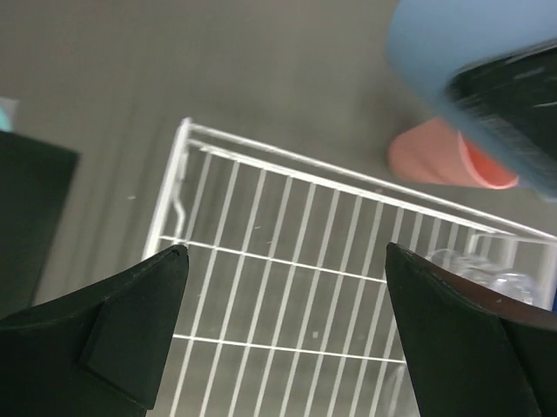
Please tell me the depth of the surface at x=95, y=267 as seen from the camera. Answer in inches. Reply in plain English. The surface at x=95, y=267 lies at roughly 12.6 in from the camera.
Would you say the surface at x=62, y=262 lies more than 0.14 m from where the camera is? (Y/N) Y
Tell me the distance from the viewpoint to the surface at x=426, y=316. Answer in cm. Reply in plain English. Along the camera's viewing axis, the surface at x=426, y=316 is 10.4 cm out.
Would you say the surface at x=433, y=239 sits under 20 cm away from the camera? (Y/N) N
